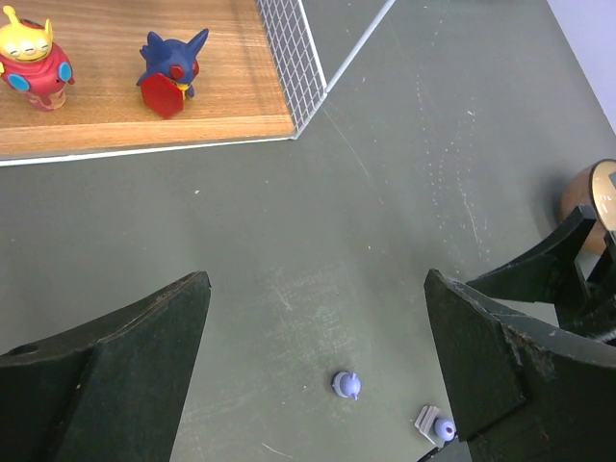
how far is the small purple figurine located at (345, 382) off the gripper centerline, left or right? Tell me briefly. Answer: Close to 25 mm right.
How far is the red-caped figurine located at (35, 66) beyond where the jaws currently end, along the gripper axis? Tell me briefly. Answer: Approximately 142 mm.
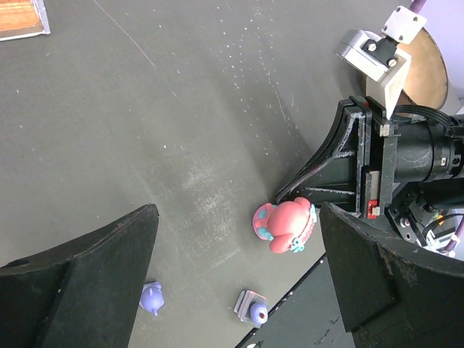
how far is the pink figurine off the gripper centerline, left or right? Tell me briefly. Answer: Close to 43 mm right.
How far is the pink figurine beyond where the jaws currently end, along the gripper axis? Tell me briefly. Answer: Approximately 47 mm.
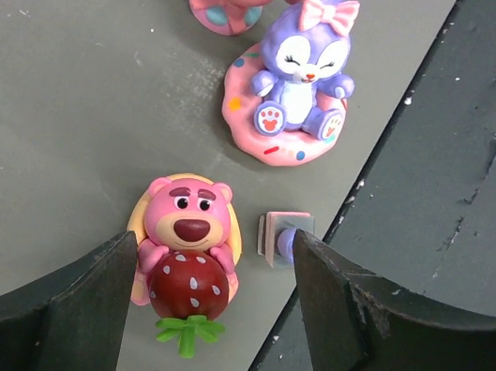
how far is the red strawberry located at (188, 289) off the gripper centerline, left or right? Tell me briefly. Answer: Close to 9 mm left.
How far is the bunny located at (305, 45) beyond where the jaws currently end, along the gripper axis? Tell me briefly. Answer: Approximately 55 mm.
